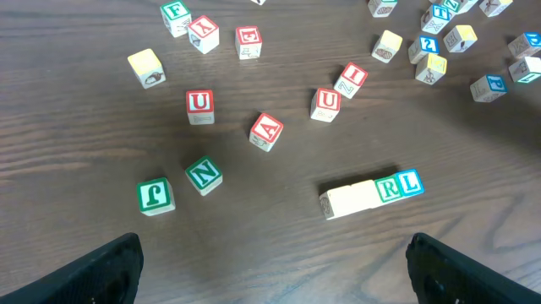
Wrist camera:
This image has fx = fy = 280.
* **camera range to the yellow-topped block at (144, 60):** 324 mm
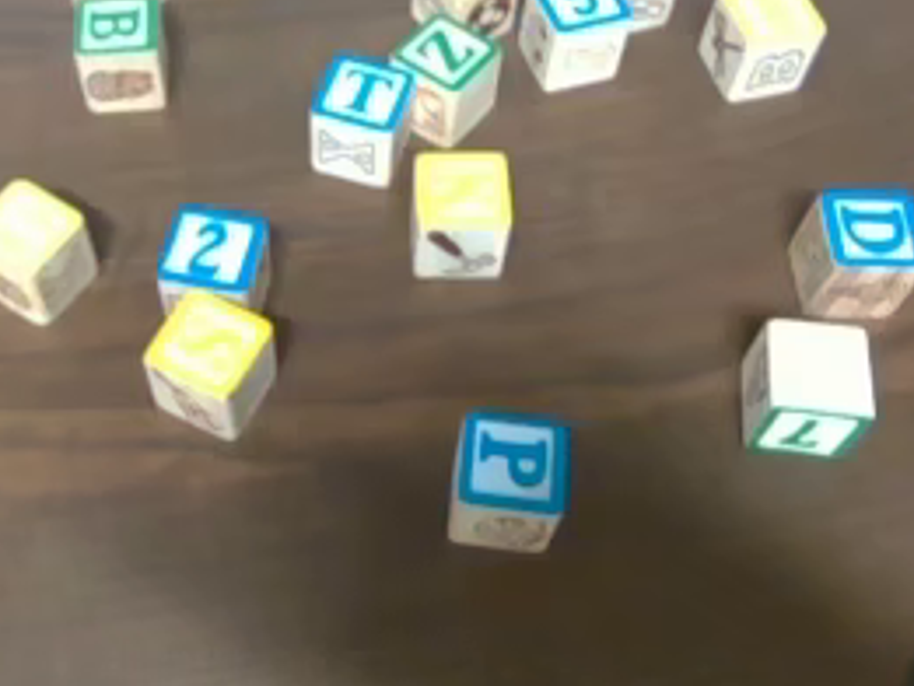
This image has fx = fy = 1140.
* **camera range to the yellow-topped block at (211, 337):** 342 mm
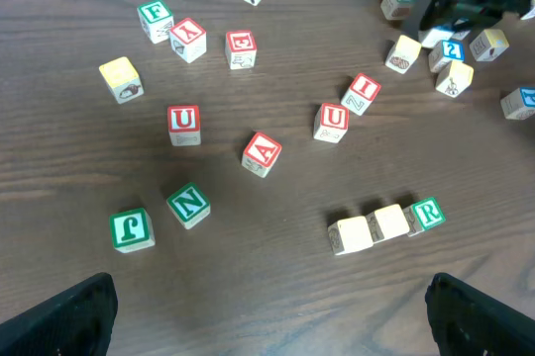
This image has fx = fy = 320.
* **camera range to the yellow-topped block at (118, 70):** 324 mm
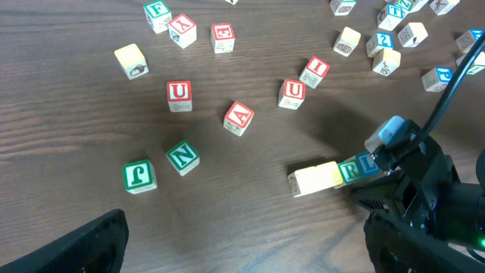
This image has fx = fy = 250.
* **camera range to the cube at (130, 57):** 323 mm
